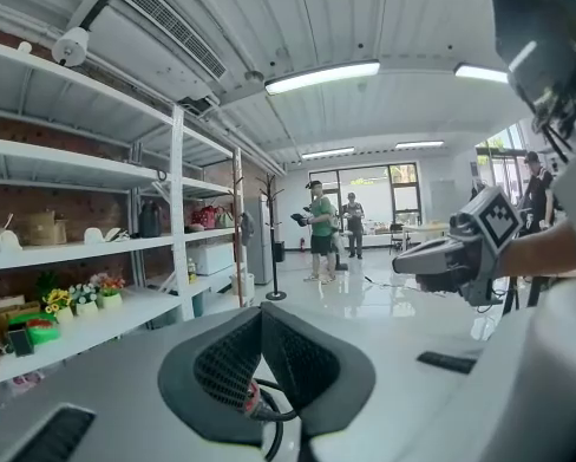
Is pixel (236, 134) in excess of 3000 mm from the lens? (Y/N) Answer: N
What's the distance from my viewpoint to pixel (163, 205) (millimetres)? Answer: 1576 mm
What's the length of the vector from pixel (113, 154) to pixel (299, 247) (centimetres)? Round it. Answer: 506 cm
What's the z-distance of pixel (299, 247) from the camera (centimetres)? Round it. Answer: 556 cm
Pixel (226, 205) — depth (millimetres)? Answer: 2795 mm
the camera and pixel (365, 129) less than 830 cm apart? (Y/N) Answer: Y
